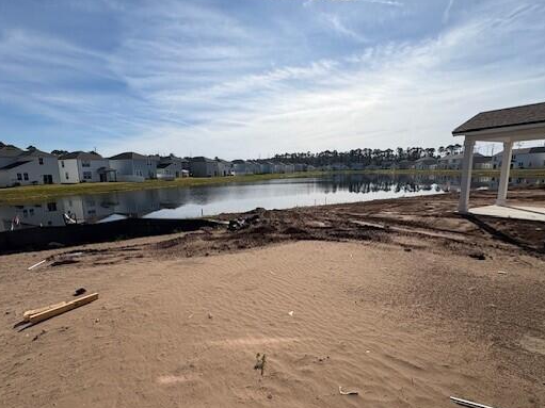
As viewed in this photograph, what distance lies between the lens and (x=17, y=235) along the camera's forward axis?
11.2 metres

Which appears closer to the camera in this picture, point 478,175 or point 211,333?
point 211,333

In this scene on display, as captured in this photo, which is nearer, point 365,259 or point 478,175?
point 365,259

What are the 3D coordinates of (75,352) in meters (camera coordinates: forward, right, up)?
(4.04, -2.98, -2.24)

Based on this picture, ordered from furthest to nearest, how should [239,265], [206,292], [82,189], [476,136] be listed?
[82,189] > [476,136] > [239,265] > [206,292]

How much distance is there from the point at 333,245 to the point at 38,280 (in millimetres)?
9437

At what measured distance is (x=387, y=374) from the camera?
3.87m

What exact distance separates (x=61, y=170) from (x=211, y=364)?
227ft

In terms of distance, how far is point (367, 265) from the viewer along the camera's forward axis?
8643mm

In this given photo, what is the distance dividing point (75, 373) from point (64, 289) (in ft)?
13.0

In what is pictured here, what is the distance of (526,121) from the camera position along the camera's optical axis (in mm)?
13445

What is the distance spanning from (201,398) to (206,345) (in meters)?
1.10

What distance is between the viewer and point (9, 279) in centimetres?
756

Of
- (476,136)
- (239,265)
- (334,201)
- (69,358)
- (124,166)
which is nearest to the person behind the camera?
(69,358)

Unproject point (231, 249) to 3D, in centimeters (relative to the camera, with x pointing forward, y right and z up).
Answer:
(1063, -154, -173)

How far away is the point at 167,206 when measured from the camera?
93.1 feet

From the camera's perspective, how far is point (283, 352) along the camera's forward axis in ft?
13.9

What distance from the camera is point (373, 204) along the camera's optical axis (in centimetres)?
2383

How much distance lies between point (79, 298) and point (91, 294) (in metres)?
0.40

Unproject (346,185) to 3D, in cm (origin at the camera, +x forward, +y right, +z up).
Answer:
(5379, 1278, 302)

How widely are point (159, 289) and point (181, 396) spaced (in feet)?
12.0

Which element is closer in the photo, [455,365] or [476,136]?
[455,365]

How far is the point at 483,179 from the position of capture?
57106 millimetres
